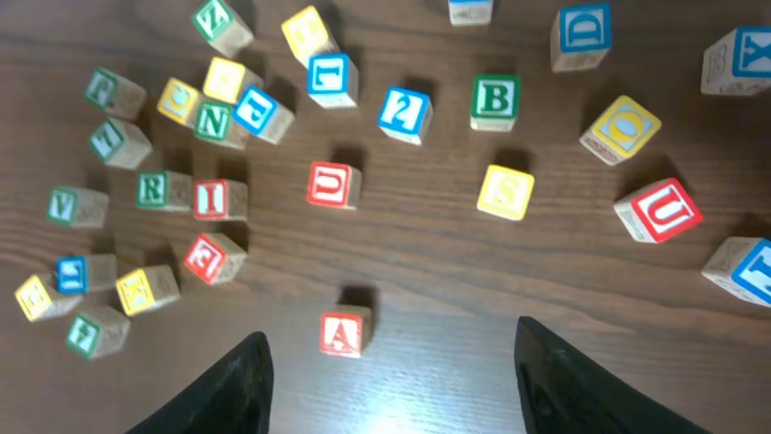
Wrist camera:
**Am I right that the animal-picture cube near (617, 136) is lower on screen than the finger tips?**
No.

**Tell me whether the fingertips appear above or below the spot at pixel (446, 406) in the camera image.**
In the camera image, the fingertips are above the spot at pixel (446, 406).

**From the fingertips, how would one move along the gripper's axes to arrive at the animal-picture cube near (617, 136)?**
I can touch the animal-picture cube near (617, 136) with my fingertips by moving 15 centimeters to the right, 2 centimeters up and 17 centimeters forward.

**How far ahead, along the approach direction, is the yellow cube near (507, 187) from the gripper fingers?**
The forward offset of the yellow cube near (507, 187) from the gripper's fingertips along the approach axis is 17 centimeters.

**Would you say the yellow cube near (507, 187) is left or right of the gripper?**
Aligning the TCP with the yellow cube near (507, 187) requires a shift to the right.

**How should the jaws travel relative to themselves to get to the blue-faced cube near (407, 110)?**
Your fingertips get to the blue-faced cube near (407, 110) if you move the hand 2 centimeters to the right, 2 centimeters up and 21 centimeters forward.

